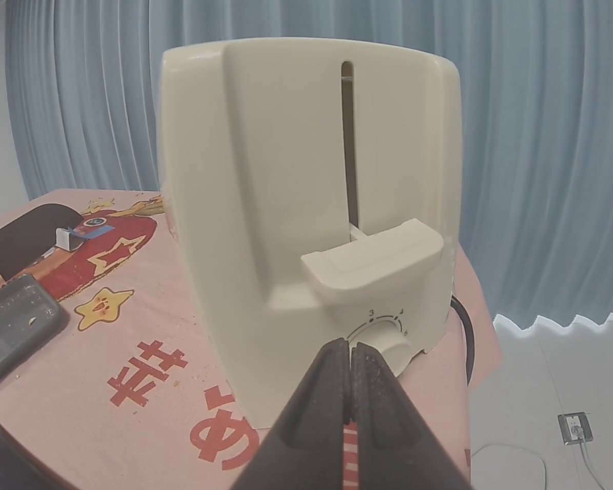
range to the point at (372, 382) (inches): 2.8
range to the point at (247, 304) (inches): 3.5
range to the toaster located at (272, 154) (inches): 3.0
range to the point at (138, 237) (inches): 13.6
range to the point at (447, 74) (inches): 3.5
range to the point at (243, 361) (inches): 3.9
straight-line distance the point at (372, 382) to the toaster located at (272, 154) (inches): 2.8
